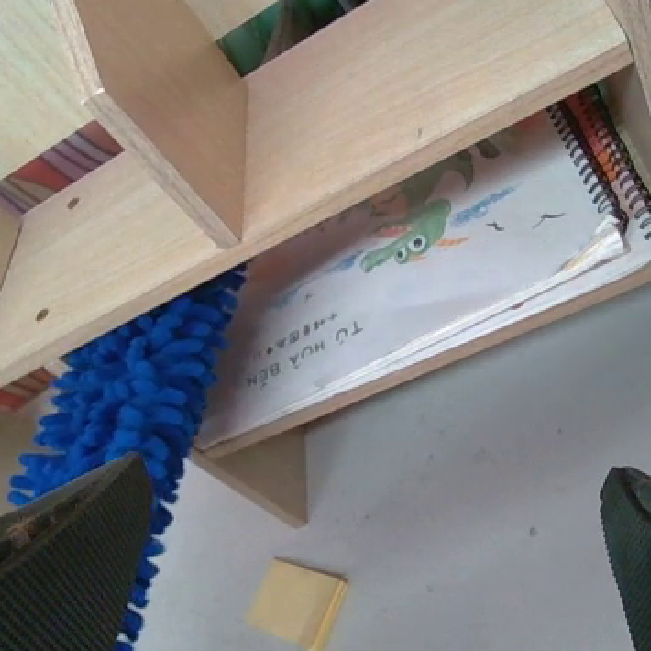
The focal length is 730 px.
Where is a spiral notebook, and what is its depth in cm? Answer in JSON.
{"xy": [529, 220], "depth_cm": 40.2}
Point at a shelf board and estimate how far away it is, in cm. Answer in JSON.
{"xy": [492, 33], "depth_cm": 31.9}
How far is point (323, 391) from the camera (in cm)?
42.4
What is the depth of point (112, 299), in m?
0.365
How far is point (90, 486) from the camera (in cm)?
12.4
